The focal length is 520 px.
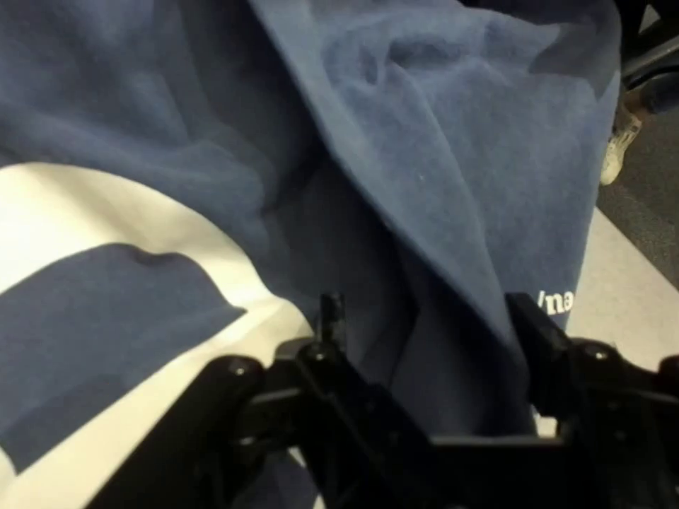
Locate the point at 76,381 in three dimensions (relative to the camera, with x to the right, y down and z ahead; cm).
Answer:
(-7.9, 3.8, 15.4)

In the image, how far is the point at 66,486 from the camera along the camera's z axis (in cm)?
14.7

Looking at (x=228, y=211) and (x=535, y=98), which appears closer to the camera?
(x=228, y=211)

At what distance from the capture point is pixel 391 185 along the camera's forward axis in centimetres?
18.5

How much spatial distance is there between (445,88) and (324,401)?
0.509 ft

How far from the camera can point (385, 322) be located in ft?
0.616

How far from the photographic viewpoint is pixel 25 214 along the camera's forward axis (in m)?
0.157

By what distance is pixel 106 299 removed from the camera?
159 mm

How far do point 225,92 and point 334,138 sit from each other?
1.76 inches

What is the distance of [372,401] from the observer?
0.098 m

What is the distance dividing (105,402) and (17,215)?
63mm

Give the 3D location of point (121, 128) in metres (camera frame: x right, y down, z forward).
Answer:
(-0.073, -0.042, 0.172)

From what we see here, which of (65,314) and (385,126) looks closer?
(65,314)

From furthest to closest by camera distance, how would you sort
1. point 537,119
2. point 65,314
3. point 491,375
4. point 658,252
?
point 658,252
point 537,119
point 491,375
point 65,314

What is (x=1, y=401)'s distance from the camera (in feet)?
0.481

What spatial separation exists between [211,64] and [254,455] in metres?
0.136

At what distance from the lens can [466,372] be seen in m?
0.179
